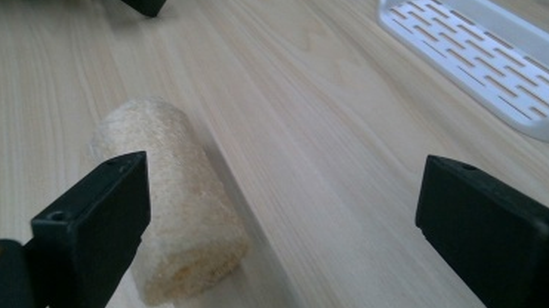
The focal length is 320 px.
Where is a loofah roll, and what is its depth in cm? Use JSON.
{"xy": [196, 243], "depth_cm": 11.3}
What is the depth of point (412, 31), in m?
0.24
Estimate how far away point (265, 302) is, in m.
0.14
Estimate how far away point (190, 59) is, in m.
0.24
